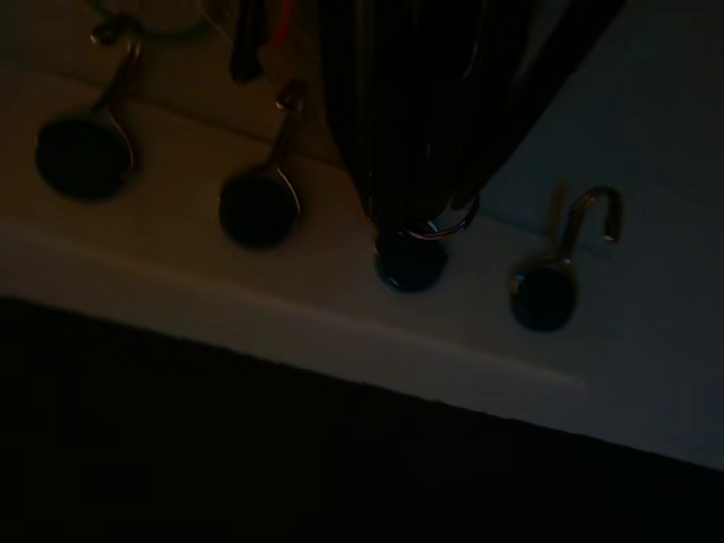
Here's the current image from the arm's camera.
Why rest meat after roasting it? Resting helps the meat keep more of its juices when it is cut.
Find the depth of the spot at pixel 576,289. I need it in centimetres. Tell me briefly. Roughly 16.9 centimeters.
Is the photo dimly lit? Yes, it's quite dark.
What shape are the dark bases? The dark bases are round.
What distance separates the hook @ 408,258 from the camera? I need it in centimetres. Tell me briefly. 15.0 centimeters, roughly.
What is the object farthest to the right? It is a metal hook with a round, dark base.
